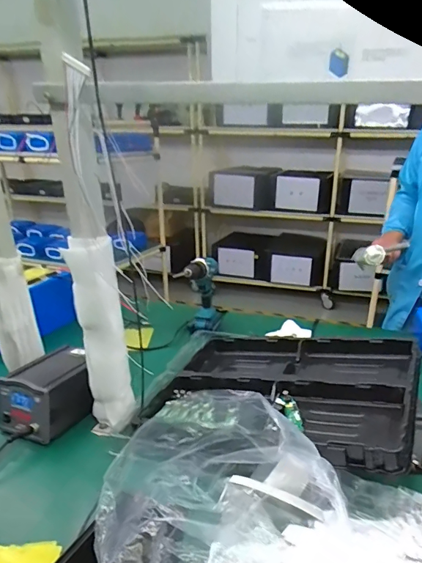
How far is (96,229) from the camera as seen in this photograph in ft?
2.325

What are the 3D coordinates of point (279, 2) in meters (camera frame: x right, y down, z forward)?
(0.083, -0.312, 0.540)

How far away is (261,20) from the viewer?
547mm

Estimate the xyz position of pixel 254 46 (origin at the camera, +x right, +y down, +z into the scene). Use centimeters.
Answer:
(5.6, -27.2, 55.4)

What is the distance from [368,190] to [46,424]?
2.538 m

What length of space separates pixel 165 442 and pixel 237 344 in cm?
44.7

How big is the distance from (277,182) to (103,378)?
226.9cm

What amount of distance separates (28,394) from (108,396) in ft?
0.447

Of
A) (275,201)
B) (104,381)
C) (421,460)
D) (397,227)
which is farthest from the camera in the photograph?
(275,201)

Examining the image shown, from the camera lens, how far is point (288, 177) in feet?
8.913

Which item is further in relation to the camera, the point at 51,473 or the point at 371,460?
the point at 51,473

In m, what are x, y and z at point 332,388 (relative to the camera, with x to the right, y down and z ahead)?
(0.225, 0.200, 0.733)

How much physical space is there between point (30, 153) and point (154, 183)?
2.069 ft

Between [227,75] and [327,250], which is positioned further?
[327,250]

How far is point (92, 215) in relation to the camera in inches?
27.38

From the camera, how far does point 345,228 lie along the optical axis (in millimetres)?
2816

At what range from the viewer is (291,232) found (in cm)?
291.8

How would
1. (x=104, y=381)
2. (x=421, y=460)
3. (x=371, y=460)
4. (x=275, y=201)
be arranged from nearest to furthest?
(x=371, y=460), (x=421, y=460), (x=104, y=381), (x=275, y=201)

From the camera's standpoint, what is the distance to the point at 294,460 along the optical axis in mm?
556

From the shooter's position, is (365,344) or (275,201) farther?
(275,201)

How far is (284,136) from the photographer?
2.736 metres

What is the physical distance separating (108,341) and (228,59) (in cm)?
48.3

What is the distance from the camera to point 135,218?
2.742 meters
